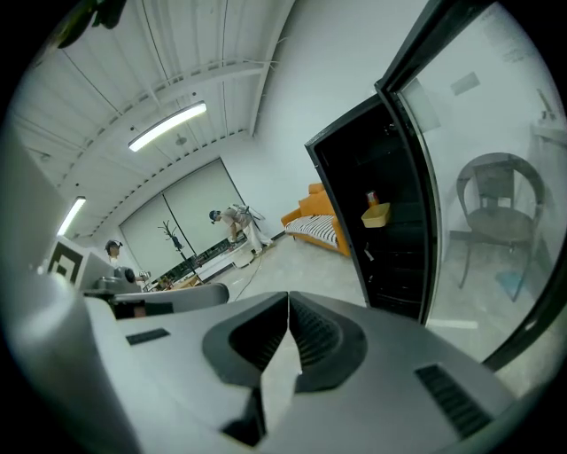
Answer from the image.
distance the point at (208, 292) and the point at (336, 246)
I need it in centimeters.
120

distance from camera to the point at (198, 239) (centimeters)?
288

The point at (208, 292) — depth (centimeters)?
10

